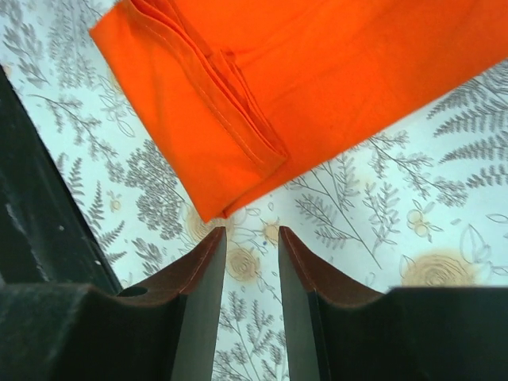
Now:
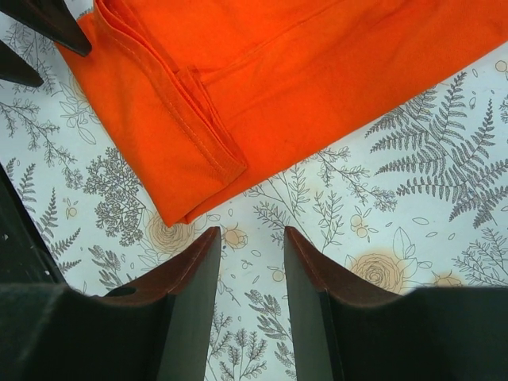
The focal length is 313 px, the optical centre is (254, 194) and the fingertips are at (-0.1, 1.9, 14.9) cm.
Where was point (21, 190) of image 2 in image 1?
[70, 183]
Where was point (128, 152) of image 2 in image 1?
[163, 145]
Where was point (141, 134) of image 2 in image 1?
[175, 126]
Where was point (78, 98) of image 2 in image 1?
[115, 91]
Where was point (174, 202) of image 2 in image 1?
[210, 197]
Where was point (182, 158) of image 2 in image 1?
[217, 150]
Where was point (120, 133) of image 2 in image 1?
[155, 125]
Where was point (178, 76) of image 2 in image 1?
[210, 61]
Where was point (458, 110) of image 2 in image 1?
out of view
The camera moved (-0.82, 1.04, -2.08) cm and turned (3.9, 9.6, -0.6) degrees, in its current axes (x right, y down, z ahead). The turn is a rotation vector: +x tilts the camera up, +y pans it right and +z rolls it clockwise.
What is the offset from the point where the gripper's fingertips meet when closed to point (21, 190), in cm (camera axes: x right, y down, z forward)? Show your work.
In image 1: (70, 183)
Lens distortion: small
Corrected for the turn = (70, 183) rotated by (-3.9, -9.6, 0.6) degrees = (-9, 202)
Shift in x = -9 - 21 = -30 px
Pixels from centre = -9 - 254 = -263 px
Depth = (focal length * move right - pixels from centre * move ahead) / shift = (313 * (-0.82) - (-263) * (-2.08)) / (-30) = (-256.66 - 547.04) / (-30) = -803.7 / (-30) = 26.8 cm
Right of the camera: about -20.3 cm
Down from the camera: about -0.3 cm
Offset = (right, down, depth) - fingertips = (-20.3, -0.3, 26.8) - (-0.1, 1.9, 14.9) = (-20.2, -2.2, 11.9) cm
If I closed now, would that point be between the fingertips? no
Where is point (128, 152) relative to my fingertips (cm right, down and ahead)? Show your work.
In image 1: (163, 145)
Lens distortion: small
Corrected for the turn = (163, 145) rotated by (-3.9, -9.6, 0.6) degrees = (104, 163)
Shift in x = 104 - 128 = -24 px
Pixels from centre = 104 - 254 = -150 px
Depth = (focal length * move right - pixels from centre * move ahead) / shift = (313 * (-0.82) - (-150) * (-2.08)) / (-24) = (-256.66 - 312) / (-24) = -568.66 / (-24) = 23.7 cm
Right of the camera = (x - centre x) * depth / focal length = (128 - 254) * 23.7 / 313 = -9.5 cm
Down from the camera = (y - centre y) * depth / focal length = (152 - 194) * 23.7 / 313 = -3.2 cm
Offset = (right, down, depth) - fingertips = (-9.5, -3.2, 23.7) - (-0.1, 1.9, 14.9) = (-9.4, -5.1, 8.8) cm
If I closed now, would that point be between the fingertips? no
